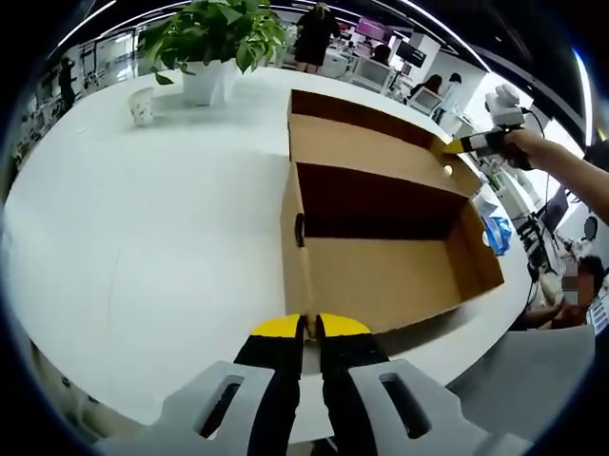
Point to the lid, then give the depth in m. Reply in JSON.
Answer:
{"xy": [370, 147], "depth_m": 0.271}

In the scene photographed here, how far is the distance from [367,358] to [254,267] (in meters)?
0.169

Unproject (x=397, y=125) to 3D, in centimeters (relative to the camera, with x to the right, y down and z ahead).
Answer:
(15.5, -18.3, 30.9)

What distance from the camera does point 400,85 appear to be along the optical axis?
2797mm

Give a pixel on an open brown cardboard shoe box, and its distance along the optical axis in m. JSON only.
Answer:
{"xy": [382, 275], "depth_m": 0.227}

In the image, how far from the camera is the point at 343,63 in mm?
2241

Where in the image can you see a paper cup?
(141,107)

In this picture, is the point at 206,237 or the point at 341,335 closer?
the point at 341,335

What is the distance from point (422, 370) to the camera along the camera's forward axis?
17.9cm

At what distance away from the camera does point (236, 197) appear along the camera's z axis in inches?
10.17

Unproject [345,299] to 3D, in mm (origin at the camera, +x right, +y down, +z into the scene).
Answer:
(36, 77, 200)

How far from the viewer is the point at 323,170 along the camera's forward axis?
188mm

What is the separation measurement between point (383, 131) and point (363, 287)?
268 millimetres

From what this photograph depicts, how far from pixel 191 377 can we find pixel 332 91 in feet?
2.911

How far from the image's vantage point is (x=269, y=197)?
0.894ft

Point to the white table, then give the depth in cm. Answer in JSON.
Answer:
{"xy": [142, 237], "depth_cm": 18.5}

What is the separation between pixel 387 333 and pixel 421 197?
17.8cm

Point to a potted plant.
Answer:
(205, 39)

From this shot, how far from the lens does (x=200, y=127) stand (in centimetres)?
33.3

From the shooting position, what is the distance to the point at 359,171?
19.4cm
